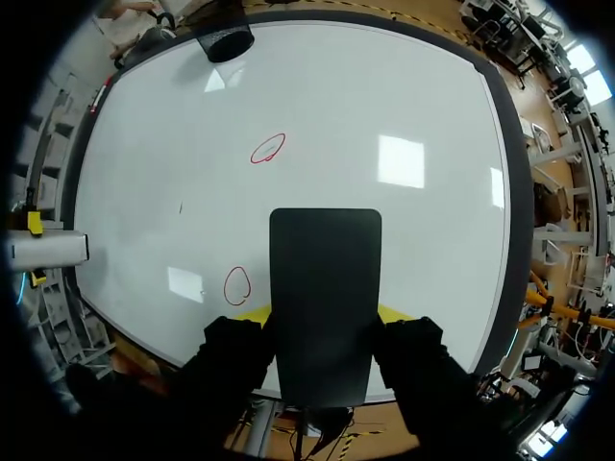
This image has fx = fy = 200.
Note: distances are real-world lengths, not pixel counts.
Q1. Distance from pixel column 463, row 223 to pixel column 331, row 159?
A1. 17.7 centimetres

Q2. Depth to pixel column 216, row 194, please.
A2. 20.4 centimetres

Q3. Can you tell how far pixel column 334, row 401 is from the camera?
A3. 8.2 centimetres

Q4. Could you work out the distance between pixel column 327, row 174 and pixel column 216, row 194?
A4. 12.4 centimetres

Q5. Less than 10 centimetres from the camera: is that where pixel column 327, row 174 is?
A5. no

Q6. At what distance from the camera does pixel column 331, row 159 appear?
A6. 20.3 centimetres

